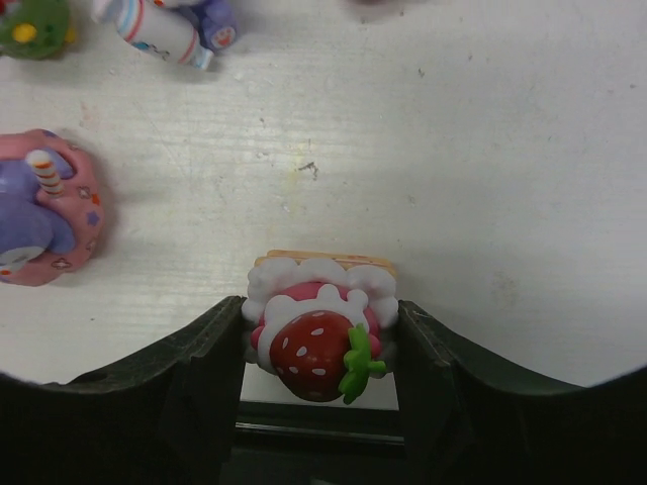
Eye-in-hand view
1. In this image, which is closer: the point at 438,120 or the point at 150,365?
The point at 150,365.
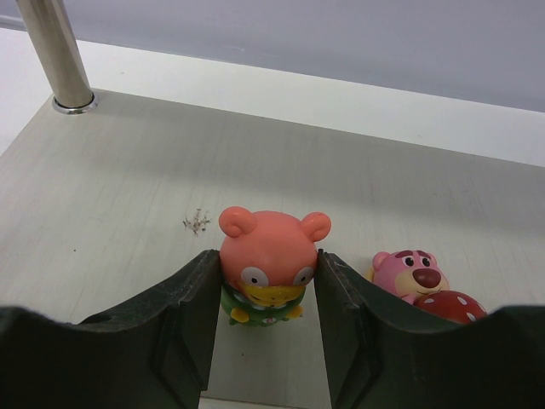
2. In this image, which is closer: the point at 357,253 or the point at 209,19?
The point at 357,253.
